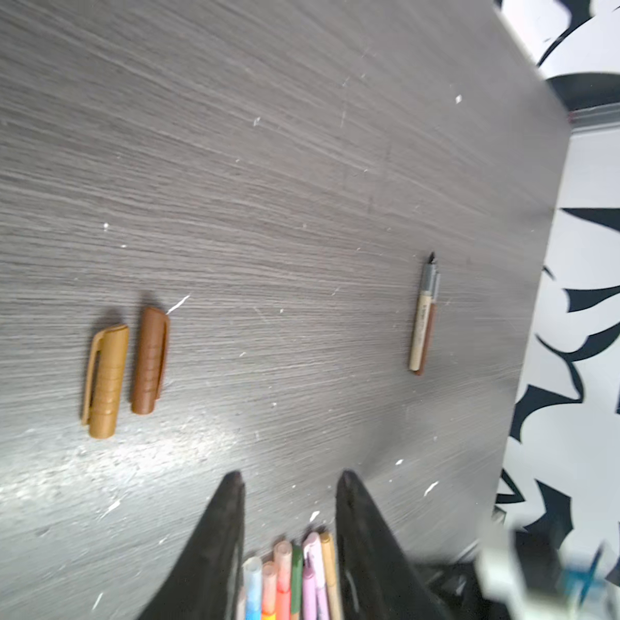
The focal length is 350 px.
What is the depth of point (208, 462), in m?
0.24
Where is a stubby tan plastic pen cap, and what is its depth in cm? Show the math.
Location: (102, 392)
Edge pixels: (95, 438), (112, 327)
Apparent span = sqrt((112 - 95)^2 + (438 - 327)^2) = 112 px
Real span: about 5.6 cm
Distance from the camera = focal length * real span / apparent span = 350 * 5.6 / 112 = 17.5 cm
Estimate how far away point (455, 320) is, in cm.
44.8
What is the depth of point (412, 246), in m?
0.36
